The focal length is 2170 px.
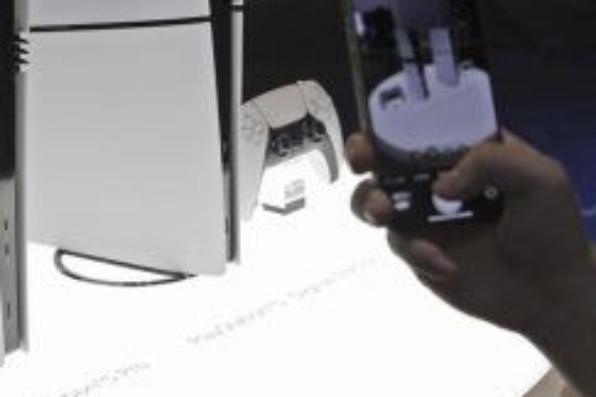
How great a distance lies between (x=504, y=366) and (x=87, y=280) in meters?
0.52

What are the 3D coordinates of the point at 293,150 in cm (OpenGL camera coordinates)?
(-1, 6, -269)

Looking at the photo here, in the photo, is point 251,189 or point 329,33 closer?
point 251,189

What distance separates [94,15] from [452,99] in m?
1.04

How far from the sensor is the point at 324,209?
9.01 feet

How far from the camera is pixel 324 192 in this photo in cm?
281

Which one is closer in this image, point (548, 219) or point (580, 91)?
point (548, 219)

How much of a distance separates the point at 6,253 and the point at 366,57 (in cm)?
84

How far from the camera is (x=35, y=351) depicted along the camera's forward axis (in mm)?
2303

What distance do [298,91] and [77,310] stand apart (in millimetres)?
451

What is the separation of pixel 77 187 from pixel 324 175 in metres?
0.41

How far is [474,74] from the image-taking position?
1534 mm

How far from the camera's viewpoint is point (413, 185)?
3.99 feet

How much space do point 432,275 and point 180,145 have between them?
136 centimetres

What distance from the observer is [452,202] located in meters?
1.11

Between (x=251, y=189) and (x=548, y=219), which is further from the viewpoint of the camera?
(x=251, y=189)

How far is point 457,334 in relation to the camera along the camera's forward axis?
2.36 m

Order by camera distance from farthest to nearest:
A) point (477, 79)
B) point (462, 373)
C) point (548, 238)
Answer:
point (462, 373) → point (477, 79) → point (548, 238)

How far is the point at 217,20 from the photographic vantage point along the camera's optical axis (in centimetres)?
243

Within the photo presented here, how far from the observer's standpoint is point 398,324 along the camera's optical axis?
239 centimetres

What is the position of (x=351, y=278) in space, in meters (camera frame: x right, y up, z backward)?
(0.06, -0.09, -2.52)

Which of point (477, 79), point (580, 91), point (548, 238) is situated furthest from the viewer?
point (580, 91)

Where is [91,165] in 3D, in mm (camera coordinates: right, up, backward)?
(-237, 38, -2499)
